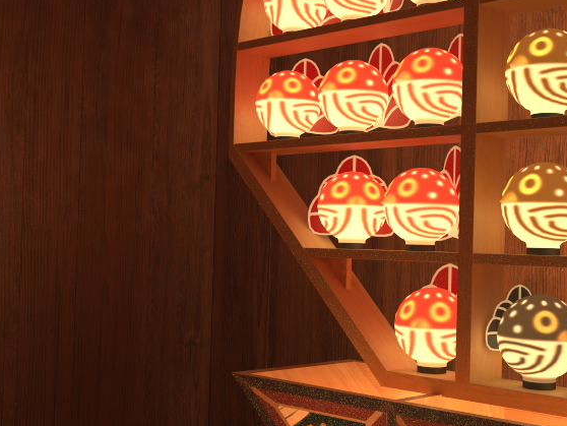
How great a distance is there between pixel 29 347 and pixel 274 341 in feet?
2.35

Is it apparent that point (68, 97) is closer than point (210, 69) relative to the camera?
Yes

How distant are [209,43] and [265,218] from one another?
2.03 feet

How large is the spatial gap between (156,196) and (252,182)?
0.94 meters

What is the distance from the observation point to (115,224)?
2.68 metres

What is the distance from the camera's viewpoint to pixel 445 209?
1598mm

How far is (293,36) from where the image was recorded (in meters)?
1.84

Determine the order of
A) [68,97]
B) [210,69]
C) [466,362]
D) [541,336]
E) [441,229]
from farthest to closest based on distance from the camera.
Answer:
[210,69] > [68,97] > [441,229] > [466,362] > [541,336]

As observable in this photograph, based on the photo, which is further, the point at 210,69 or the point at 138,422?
the point at 210,69

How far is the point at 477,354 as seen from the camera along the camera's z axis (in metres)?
1.52

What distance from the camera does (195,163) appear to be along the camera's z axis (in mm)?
2894

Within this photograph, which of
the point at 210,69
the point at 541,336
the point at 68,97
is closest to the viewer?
the point at 541,336

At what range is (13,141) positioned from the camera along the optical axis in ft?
8.00

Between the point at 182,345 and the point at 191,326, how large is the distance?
0.22 feet

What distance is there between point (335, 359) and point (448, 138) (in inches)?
43.5

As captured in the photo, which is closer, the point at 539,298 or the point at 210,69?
the point at 539,298

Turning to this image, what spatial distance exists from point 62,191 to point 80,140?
0.52ft

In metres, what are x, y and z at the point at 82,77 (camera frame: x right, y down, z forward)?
(-0.58, -0.39, 2.60)

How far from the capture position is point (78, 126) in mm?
2589

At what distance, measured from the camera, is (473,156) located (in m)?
1.52

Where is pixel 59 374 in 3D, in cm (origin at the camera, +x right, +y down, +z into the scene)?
(-63, 46, 254)

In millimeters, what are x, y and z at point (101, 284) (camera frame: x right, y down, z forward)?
(-535, 209, 2639)

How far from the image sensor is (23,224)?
247 cm
